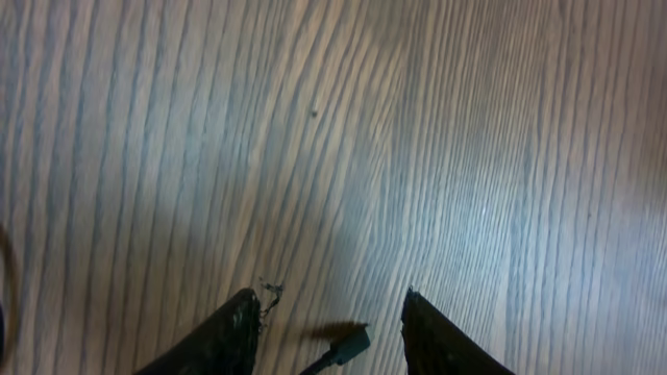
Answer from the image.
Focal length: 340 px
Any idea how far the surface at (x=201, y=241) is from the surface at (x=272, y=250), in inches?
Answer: 1.4 inches
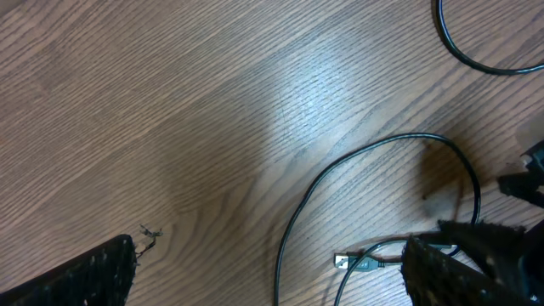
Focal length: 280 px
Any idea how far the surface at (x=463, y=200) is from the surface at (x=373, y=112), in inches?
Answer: 4.8 inches
